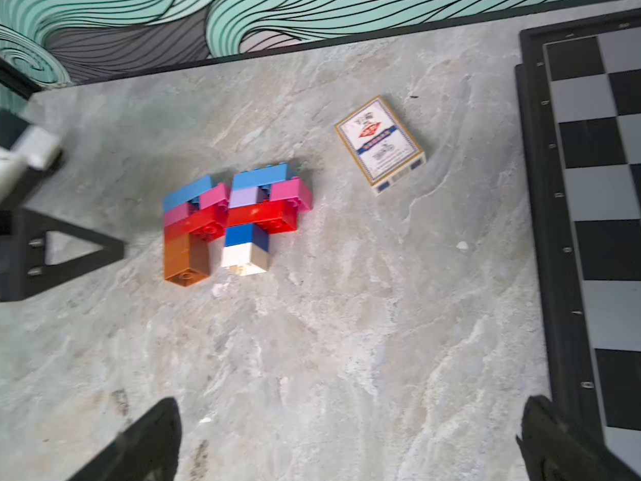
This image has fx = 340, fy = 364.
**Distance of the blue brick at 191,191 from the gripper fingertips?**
From the end effector fingertips to the blue brick at 191,191 it is 13.6 inches.

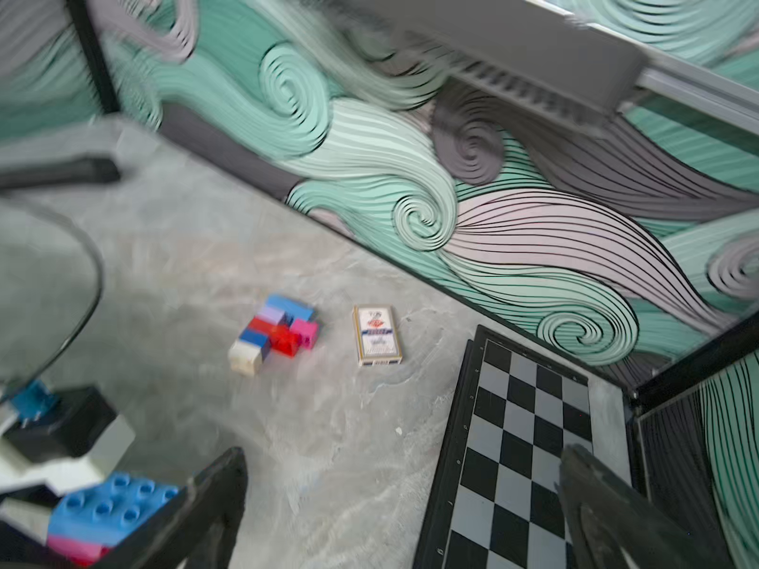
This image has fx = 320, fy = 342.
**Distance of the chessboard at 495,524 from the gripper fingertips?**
From the end effector fingertips to the chessboard at 495,524 it is 12.1 inches.

